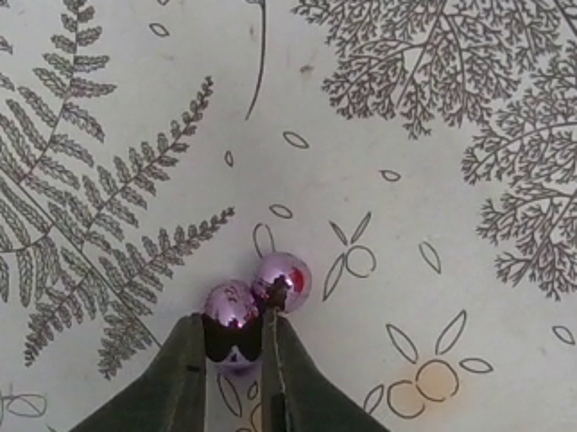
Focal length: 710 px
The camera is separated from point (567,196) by 15.0 centimeters.
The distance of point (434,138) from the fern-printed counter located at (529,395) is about 5.9 centimeters.
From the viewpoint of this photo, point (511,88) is 14.8 centimeters away.
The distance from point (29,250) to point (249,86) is 6.2 centimeters.
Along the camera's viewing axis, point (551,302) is 15.2 centimeters out.
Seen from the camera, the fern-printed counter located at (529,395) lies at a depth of 15.5 centimeters.
